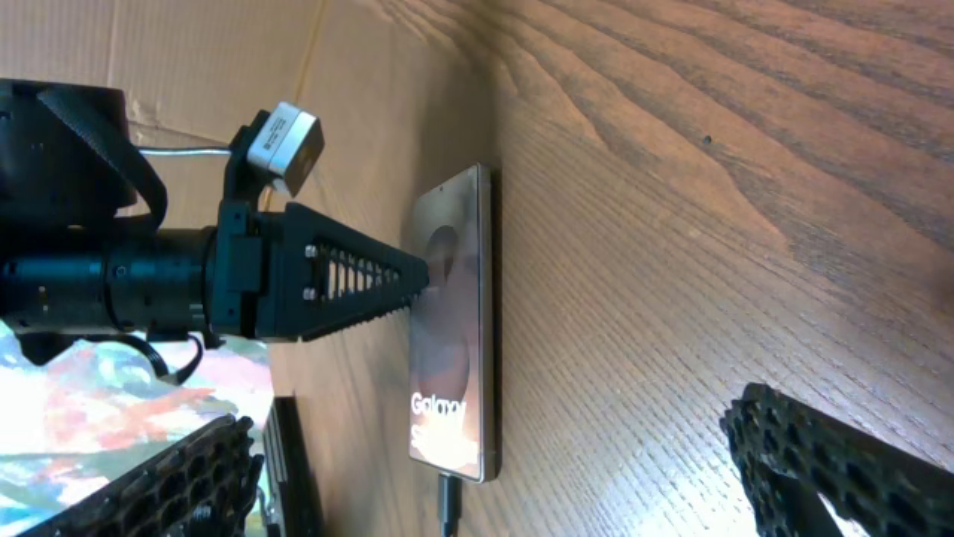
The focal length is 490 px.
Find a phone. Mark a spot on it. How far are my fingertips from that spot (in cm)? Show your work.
Where the fingertips would meet: pixel (471, 444), depth ≈ 9.5 cm
Phone: pixel (452, 228), depth ≈ 27.0 cm
Forward = object depth - fingertip depth = 27.0 - 9.5 = 17.5 cm
Right of the fingertips ≈ -1.1 cm
Down from the fingertips ≈ -5.6 cm
Total distance = sqrt(forward^2 + right^2 + down^2) = sqrt(17.5^2 + (-1.1)^2 + (-5.6)^2) = 18.4 cm
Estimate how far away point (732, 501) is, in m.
0.08
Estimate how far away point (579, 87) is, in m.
0.21
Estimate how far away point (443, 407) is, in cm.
25.6
